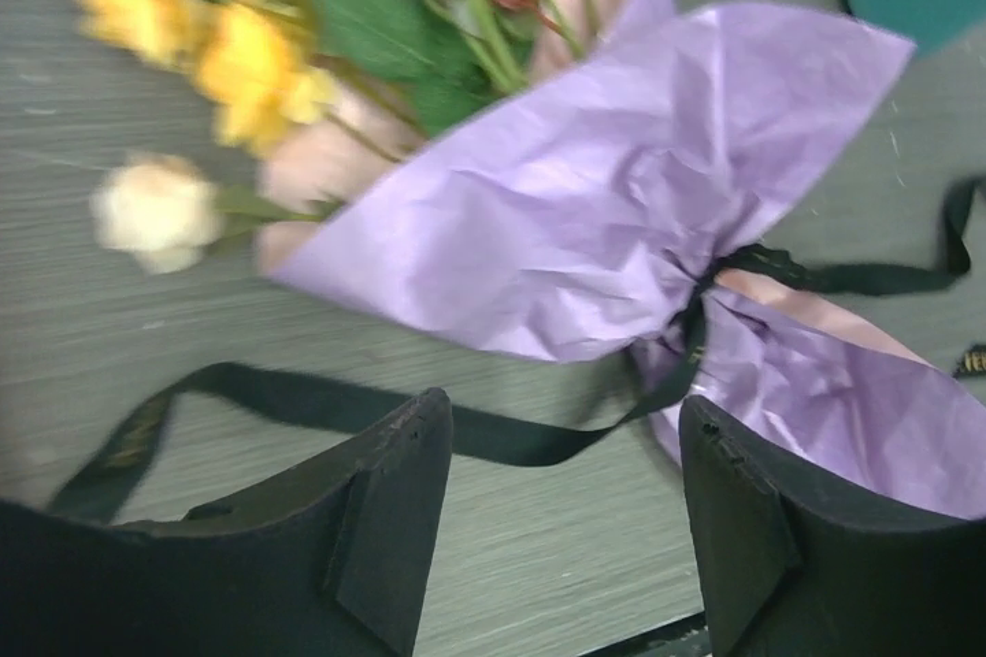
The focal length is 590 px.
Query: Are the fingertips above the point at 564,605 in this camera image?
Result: Yes.
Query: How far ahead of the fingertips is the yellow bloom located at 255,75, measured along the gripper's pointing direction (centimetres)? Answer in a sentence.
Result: The yellow bloom located at 255,75 lies ahead of the gripper tips, along the gripper axis, by 16.1 centimetres.
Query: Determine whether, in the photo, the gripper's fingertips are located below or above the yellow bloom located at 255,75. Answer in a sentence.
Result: The gripper's fingertips appear below the yellow bloom located at 255,75 in the photo.
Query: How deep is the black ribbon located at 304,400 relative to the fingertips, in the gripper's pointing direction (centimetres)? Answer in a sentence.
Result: The approach depth from the fingertips to the black ribbon located at 304,400 is about 7.6 centimetres.
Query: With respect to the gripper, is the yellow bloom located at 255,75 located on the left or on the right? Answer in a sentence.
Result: The side of the gripper that the yellow bloom located at 255,75 is on is the left.
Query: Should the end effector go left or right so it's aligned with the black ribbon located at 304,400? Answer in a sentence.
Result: In the photo, the black ribbon located at 304,400 is found to the left of the gripper.
